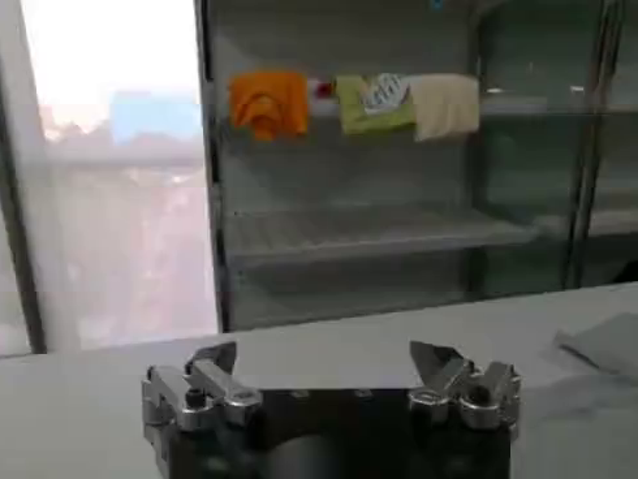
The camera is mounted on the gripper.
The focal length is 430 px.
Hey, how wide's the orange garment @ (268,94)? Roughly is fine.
About 18 centimeters.
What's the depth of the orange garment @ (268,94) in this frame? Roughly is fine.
99 centimeters.
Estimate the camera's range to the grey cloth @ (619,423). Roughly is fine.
Around 37 centimeters.
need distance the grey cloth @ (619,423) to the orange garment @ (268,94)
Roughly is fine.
87 centimeters or so.
